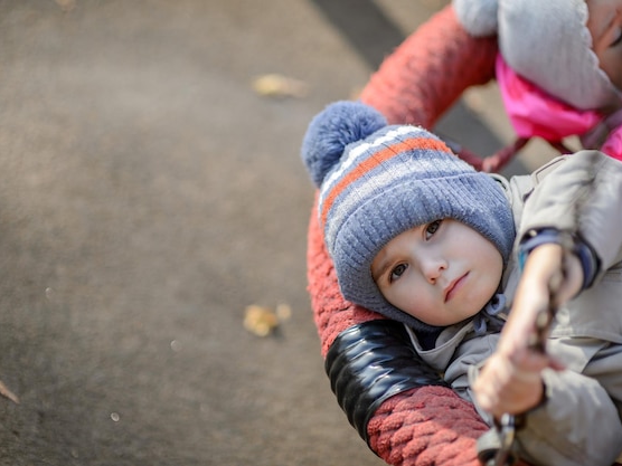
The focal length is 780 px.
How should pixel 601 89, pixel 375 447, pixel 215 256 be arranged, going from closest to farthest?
1. pixel 375 447
2. pixel 601 89
3. pixel 215 256

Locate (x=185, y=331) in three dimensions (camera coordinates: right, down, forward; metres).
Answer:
(-0.49, 0.38, 3.00)

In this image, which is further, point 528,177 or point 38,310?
point 38,310

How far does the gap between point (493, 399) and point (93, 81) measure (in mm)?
3009

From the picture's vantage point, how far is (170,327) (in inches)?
118

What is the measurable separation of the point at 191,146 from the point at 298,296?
37.4 inches

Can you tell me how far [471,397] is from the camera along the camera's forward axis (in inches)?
76.2

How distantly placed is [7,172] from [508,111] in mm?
2048

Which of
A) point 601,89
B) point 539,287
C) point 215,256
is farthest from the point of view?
point 215,256

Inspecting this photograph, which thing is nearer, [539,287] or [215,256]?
[539,287]

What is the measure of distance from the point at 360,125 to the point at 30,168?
1.76 meters

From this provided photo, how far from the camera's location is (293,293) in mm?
3233

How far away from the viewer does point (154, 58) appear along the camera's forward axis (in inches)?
159

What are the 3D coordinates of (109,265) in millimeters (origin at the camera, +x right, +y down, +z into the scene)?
(-814, 131, 3136)

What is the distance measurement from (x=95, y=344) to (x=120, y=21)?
207cm

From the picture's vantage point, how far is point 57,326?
112 inches

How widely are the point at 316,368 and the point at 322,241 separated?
2.67 feet

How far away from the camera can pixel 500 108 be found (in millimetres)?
4147

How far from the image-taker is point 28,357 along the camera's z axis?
2701mm

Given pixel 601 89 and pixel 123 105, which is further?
pixel 123 105

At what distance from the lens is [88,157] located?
3.48m

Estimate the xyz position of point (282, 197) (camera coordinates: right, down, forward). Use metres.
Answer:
(-0.13, -0.16, 3.58)

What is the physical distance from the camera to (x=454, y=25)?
2.88 meters
